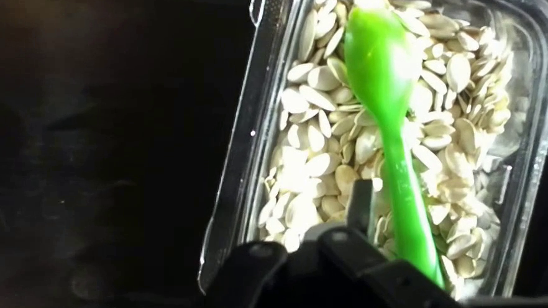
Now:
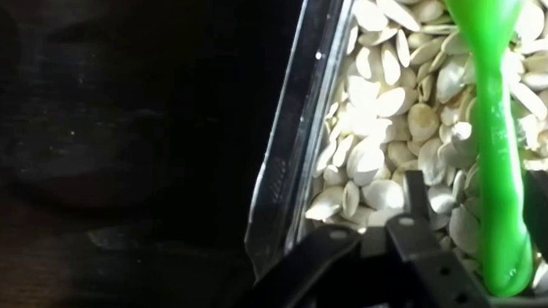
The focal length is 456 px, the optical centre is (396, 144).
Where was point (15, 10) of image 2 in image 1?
[21, 108]
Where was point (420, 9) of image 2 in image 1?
[335, 94]
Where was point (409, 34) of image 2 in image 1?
[328, 113]
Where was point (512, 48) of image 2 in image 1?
[410, 119]
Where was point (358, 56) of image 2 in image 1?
[289, 131]
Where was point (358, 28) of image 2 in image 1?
[286, 110]
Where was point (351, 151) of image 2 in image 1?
[288, 205]
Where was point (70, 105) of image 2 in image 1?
[61, 179]
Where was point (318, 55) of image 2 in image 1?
[252, 133]
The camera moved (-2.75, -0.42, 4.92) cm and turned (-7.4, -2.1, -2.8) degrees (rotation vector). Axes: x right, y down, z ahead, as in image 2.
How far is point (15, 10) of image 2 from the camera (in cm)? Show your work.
In image 1: (21, 108)
Lens distortion: small
With the camera's turn undone = (21, 108) rotated by (7.4, 2.1, 2.8) degrees = (44, 32)
Parallax in x = 44 - 15 = 29 px
Pixels from centre = 44 - 396 = -352 px
Depth = (focal length * move right - pixels from centre * move ahead) / parallax = (456 * (-2.75) - (-352) * 4.92) / 29 = (-1254 - (-1731.84)) / 29 = 477.84 / 29 = 16.5 cm
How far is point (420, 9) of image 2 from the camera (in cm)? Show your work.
In image 1: (335, 94)
Lens distortion: small
With the camera's turn undone = (335, 94) rotated by (7.4, 2.1, 2.8) degrees = (355, 31)
Parallax in x = 355 - 420 = -65 px
Pixels from centre = 355 - 396 = -41 px
Depth = (focal length * move right - pixels from centre * move ahead) / parallax = (456 * (-2.75) - (-41) * 4.92) / (-65) = (-1254 - (-201.72)) / (-65) = -1052.28 / (-65) = 16.2 cm
